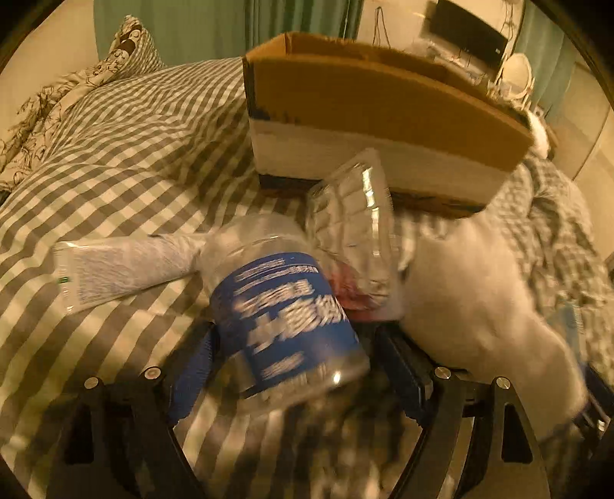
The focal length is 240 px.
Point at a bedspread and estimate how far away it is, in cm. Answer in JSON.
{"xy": [152, 153], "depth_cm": 16.3}
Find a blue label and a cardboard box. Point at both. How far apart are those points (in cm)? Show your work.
Blue label: pixel (278, 312), depth: about 8.7 cm
Cardboard box: pixel (325, 99), depth: about 10.4 cm
Gap in the image plane: about 10.9 cm
Depth gap = 10.4 - 8.7 = 1.7 cm
Straight-line distance = sqrt(gap in the image plane^2 + depth gap^2) = sqrt(10.9^2 + 1.7^2) = 11.0 cm
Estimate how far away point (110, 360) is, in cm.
7.2
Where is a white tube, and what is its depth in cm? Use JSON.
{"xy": [96, 271], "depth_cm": 7.9}
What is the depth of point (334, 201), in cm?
13.9
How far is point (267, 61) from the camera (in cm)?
8.6
